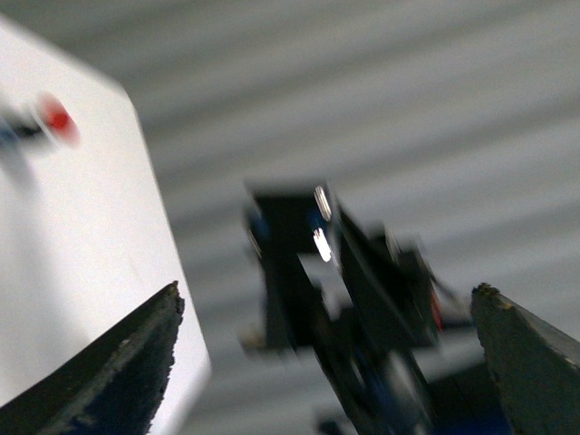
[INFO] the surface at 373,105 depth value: 899 millimeters.
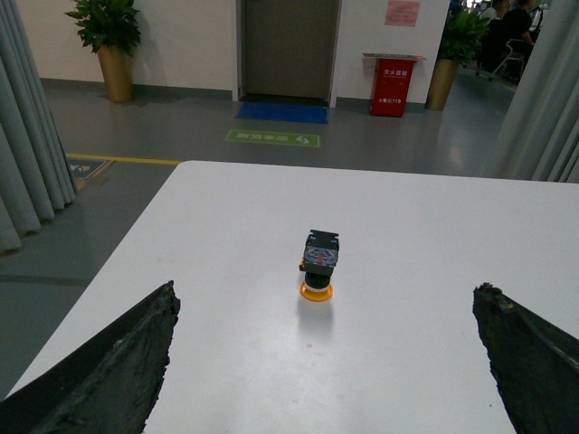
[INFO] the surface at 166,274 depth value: 425 millimeters.
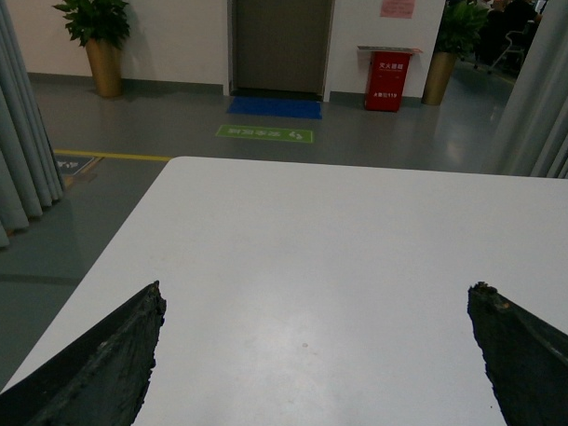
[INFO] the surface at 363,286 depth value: 420 millimeters.
